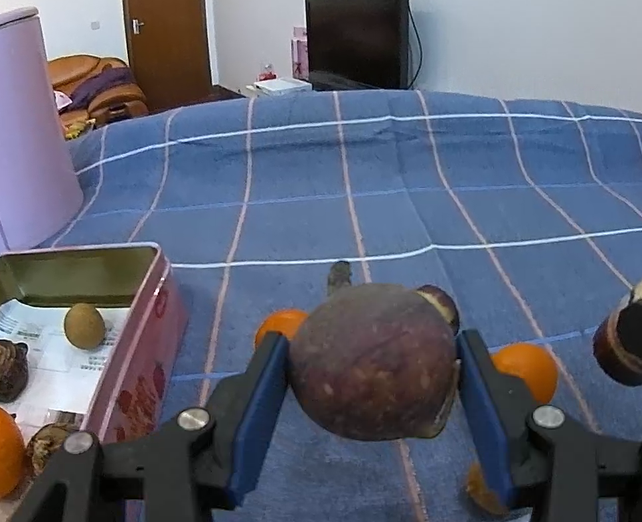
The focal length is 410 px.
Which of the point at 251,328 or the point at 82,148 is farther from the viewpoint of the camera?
the point at 82,148

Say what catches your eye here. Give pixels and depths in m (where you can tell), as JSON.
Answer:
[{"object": "pink tin", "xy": [154, 314], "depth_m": 0.187}, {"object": "round dark purple fruit", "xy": [375, 364], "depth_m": 0.096}, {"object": "green-brown fruit", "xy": [83, 325], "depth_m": 0.201}, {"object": "tall pink kettle", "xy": [1, 141]}]

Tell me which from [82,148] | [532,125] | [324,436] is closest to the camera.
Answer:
[324,436]

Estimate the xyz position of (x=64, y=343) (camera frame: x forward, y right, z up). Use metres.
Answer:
(0.215, -0.162, -0.053)

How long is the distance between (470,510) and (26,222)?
0.398 meters

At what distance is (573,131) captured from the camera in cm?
36.4

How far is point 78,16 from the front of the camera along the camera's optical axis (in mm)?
2895

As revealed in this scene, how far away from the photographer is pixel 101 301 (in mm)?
241

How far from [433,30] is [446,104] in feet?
4.376

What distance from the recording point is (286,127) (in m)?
0.381

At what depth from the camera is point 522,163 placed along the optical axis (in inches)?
14.35

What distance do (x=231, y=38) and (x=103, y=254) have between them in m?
3.869

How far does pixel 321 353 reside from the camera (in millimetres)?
102

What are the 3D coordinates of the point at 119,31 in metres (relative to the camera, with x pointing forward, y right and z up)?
(3.217, -2.087, 2.208)

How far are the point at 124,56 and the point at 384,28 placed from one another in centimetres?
316.8

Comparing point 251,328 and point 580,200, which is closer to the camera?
point 251,328

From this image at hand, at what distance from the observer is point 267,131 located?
0.381m

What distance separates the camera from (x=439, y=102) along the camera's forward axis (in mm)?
384
